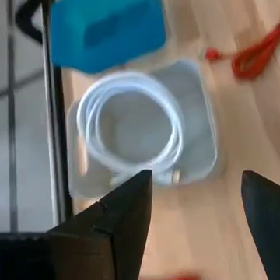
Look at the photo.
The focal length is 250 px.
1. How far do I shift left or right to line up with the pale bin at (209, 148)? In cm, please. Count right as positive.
3.2
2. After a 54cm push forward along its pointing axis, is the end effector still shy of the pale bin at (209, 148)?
no
